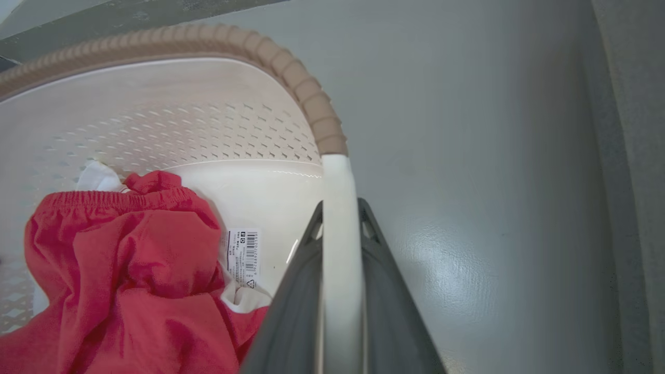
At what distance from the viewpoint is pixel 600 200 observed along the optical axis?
0.624 ft

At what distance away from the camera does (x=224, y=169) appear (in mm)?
234
